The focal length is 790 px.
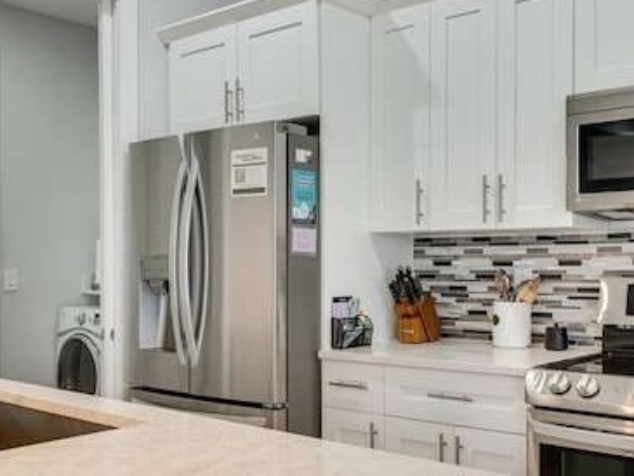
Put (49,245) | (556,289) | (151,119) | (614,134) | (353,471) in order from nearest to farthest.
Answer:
(353,471), (614,134), (556,289), (151,119), (49,245)

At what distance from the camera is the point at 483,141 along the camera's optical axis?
9.52 ft

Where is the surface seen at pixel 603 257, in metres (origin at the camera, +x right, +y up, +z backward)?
(1.06, -0.07, -2.87)

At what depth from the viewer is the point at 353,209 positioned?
123 inches

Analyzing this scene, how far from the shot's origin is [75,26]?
16.0 feet

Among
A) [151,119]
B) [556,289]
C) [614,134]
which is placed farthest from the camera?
[151,119]

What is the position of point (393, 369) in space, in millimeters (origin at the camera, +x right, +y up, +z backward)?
(265, -454, -2721)

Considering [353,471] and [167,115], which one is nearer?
[353,471]

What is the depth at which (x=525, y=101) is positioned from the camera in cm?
278

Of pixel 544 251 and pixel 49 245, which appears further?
pixel 49 245

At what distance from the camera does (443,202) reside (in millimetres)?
3019

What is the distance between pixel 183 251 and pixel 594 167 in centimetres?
156

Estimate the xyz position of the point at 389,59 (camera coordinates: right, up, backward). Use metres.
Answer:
(0.29, 0.71, -3.18)

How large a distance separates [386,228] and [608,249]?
0.85 m

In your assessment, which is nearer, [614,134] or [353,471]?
[353,471]

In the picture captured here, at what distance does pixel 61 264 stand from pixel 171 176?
5.89ft

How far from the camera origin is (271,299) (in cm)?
286

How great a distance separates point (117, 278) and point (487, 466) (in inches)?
69.4

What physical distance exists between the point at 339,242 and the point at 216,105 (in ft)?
2.79

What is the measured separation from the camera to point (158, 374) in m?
3.22

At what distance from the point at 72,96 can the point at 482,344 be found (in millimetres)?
3020

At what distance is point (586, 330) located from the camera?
290 cm

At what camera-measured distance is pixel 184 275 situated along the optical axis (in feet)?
10.2
